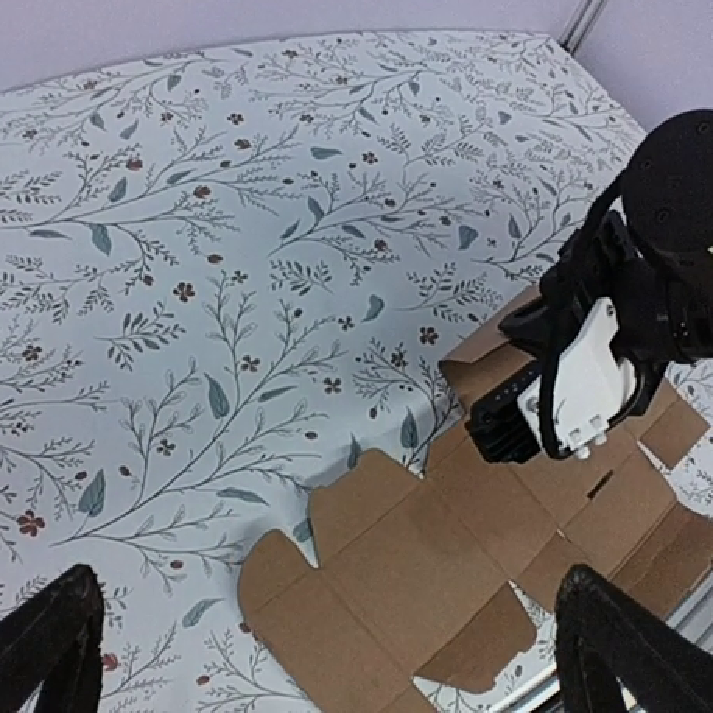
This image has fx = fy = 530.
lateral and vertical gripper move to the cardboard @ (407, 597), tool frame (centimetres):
right by 5.2; down by 21.2
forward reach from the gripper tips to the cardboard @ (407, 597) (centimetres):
15.8
